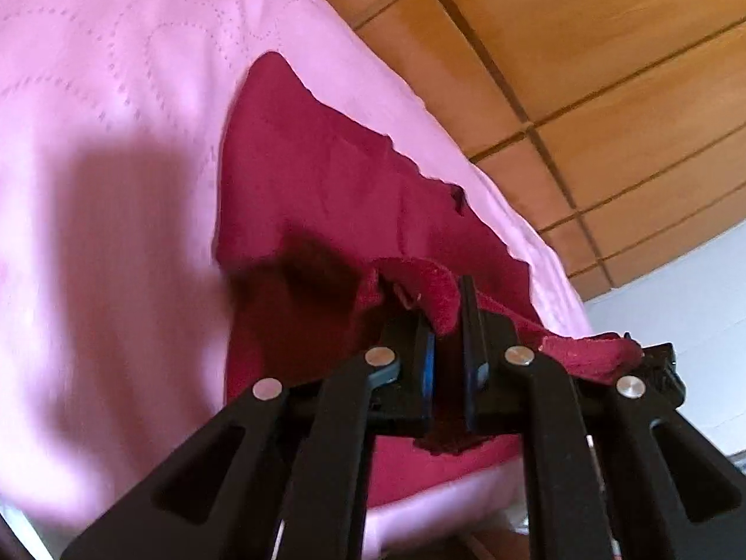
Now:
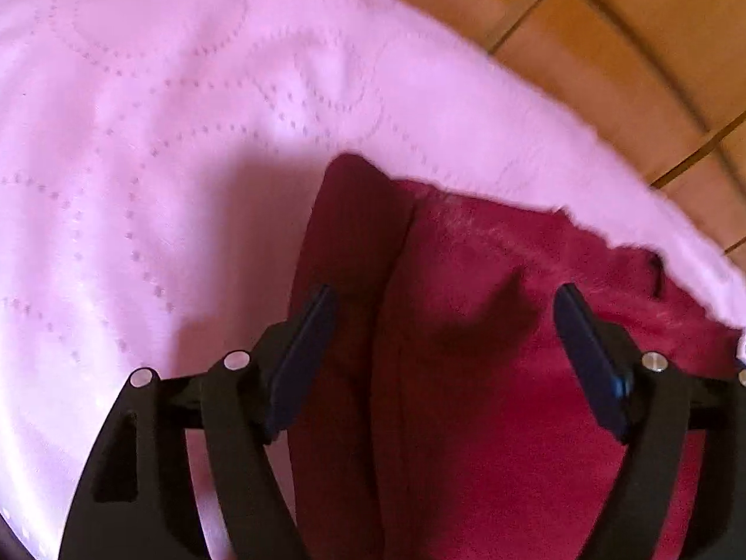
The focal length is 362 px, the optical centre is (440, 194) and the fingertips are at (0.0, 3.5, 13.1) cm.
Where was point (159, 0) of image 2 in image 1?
out of view
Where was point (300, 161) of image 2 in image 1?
[233, 60]
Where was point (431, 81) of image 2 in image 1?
[312, 35]
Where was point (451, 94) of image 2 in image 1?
[323, 47]
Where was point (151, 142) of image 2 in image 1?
[157, 19]
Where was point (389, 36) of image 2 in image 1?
out of view
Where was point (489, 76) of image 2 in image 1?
[351, 42]
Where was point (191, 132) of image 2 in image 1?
[178, 22]
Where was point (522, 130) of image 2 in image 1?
[368, 82]
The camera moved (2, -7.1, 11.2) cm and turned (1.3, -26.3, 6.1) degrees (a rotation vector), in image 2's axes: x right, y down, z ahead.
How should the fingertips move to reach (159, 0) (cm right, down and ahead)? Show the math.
Match in image 1: out of view, so can't triangulate
Estimated depth ≈ 15.5 cm
Right of the camera ≈ -18.3 cm
Down from the camera ≈ -12.6 cm
From the fingertips = (right, down, depth) - fingertips = (-18.3, -12.6, 15.5) - (0.0, 3.5, 13.1) = (-18.3, -16.1, 2.4) cm
If I closed now, would that point be between the fingertips? no
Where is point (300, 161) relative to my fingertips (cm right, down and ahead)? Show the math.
Match in image 1: (233, 60)
Lens distortion: too large to triangulate
Estimated depth ≈ 16.9 cm
Right of the camera ≈ -6.9 cm
Down from the camera ≈ -1.6 cm
From the fingertips = (right, down, depth) - fingertips = (-6.9, -1.6, 16.9) - (0.0, 3.5, 13.1) = (-6.9, -5.1, 3.8) cm
If I closed now, would that point be between the fingertips? no
